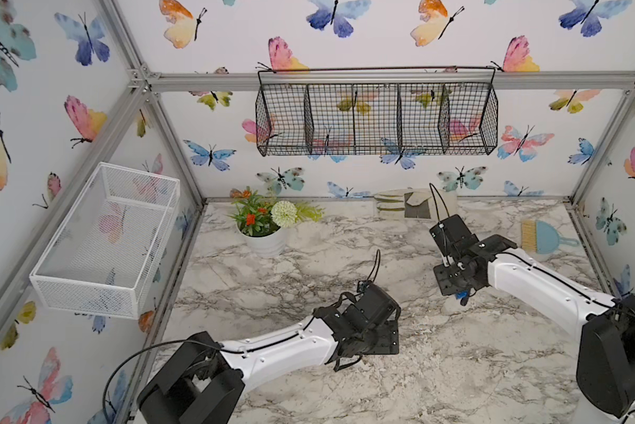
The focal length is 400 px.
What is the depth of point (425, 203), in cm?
122.9
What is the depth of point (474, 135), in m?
1.116
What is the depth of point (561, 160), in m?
1.167
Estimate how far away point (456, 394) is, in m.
0.867
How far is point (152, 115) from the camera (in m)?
1.004
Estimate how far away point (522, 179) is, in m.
1.212
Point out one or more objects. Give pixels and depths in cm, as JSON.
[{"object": "potted flower plant", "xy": [254, 215], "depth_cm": 97.7}, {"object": "blue dustpan brush", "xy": [537, 236], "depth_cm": 113.8}]
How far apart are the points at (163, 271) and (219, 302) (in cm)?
22.0
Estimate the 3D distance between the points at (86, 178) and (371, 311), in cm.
56.5
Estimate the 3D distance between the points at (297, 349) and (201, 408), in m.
0.143
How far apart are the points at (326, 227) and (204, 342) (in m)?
0.718
